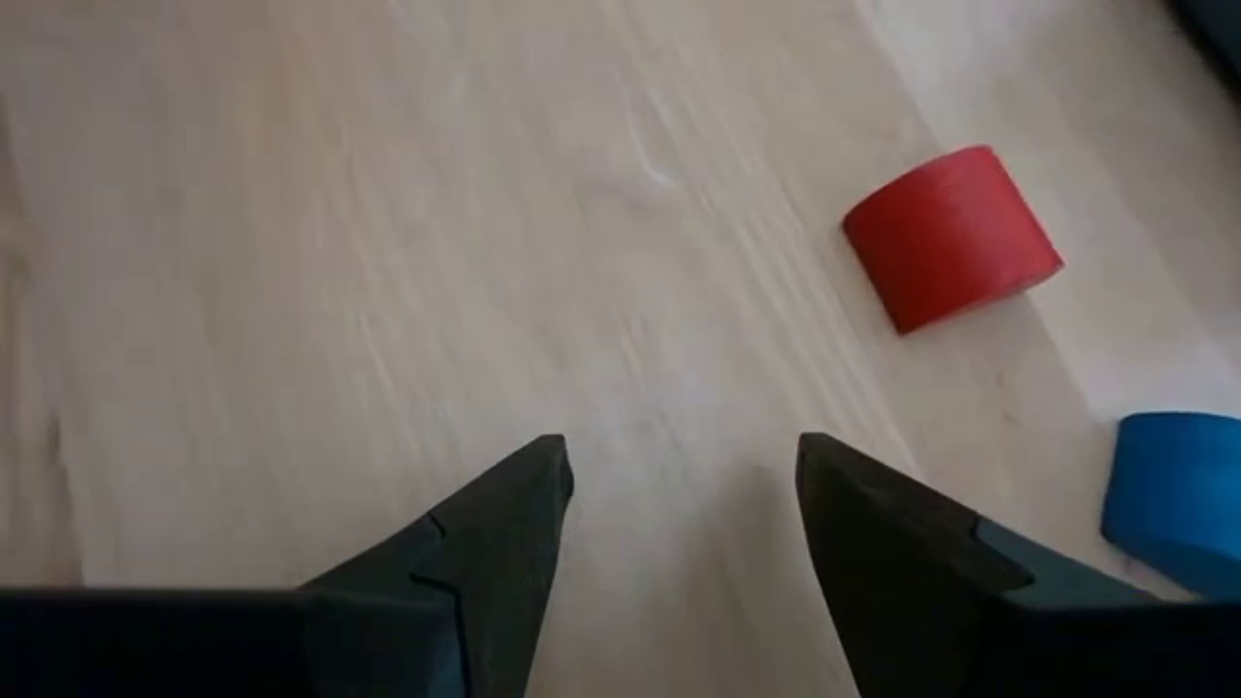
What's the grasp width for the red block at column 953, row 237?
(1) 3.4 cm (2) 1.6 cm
1
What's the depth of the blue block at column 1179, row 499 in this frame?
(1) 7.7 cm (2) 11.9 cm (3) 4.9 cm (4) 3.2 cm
2
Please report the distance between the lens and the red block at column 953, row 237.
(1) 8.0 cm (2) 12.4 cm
2
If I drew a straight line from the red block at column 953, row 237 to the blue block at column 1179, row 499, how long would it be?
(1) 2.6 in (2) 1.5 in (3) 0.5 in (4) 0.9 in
1
